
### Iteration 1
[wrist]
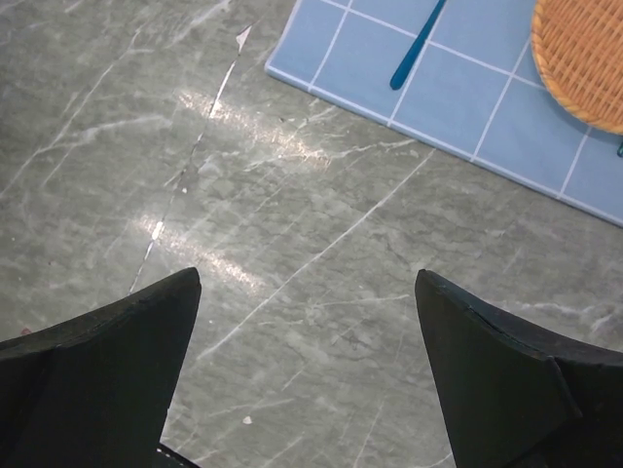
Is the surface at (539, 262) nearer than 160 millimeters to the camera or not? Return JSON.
{"estimate": false}

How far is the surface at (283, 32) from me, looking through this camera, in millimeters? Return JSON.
{"estimate_mm": 368}

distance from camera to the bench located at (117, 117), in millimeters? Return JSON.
{"estimate_mm": 396}

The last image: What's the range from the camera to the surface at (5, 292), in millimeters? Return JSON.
{"estimate_mm": 423}


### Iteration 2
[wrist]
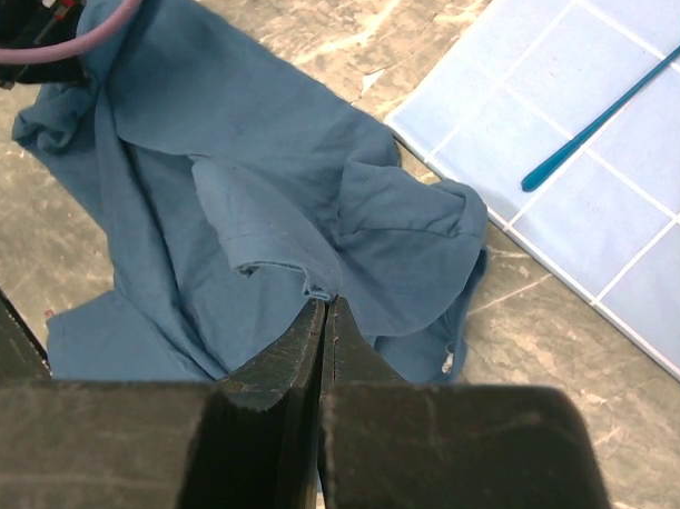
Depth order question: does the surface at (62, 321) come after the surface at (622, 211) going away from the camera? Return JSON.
{"estimate": true}

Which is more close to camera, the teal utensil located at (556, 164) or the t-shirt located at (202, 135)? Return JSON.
{"estimate": "teal utensil"}


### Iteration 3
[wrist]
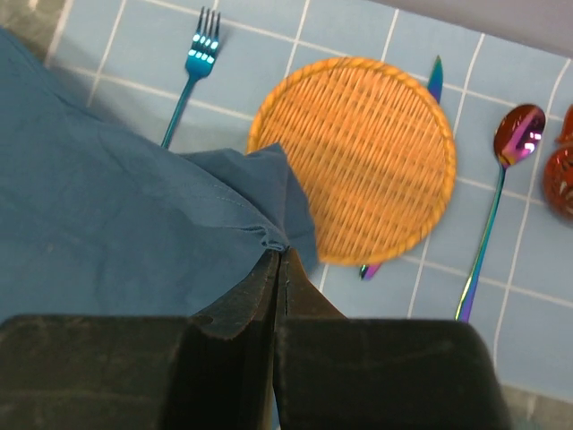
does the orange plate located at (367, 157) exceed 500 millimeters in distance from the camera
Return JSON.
{"estimate": false}

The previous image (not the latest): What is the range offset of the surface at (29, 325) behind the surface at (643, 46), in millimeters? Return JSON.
{"estimate_mm": 138}

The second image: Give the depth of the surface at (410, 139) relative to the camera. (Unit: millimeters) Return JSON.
{"estimate_mm": 358}

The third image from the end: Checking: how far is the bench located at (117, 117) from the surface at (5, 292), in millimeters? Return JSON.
{"estimate_mm": 235}

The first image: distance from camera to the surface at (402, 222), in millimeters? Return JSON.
{"estimate_mm": 363}

